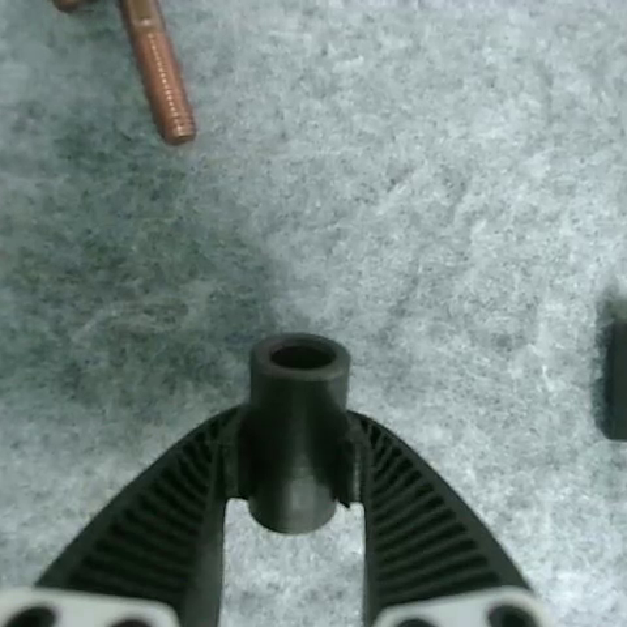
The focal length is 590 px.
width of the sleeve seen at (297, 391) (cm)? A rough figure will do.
2

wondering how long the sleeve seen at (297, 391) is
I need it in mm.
38

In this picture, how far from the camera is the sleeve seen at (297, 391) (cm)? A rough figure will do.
10

